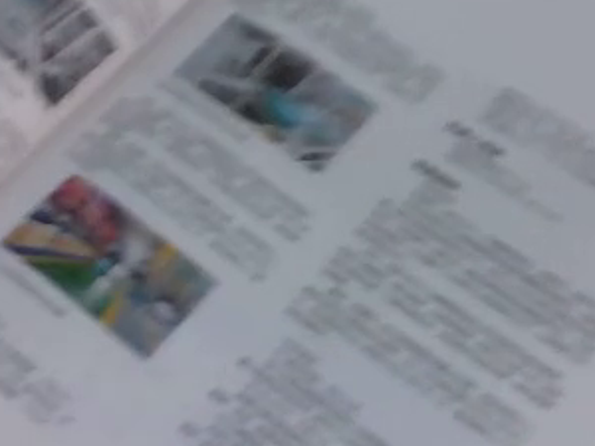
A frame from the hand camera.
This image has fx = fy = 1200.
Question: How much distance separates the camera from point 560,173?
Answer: 40.3 cm

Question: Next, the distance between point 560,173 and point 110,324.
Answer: 15.7 cm

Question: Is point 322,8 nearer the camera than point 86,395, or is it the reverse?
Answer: point 86,395

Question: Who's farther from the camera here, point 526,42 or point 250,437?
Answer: point 526,42

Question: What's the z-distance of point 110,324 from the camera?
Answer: 38.7 cm

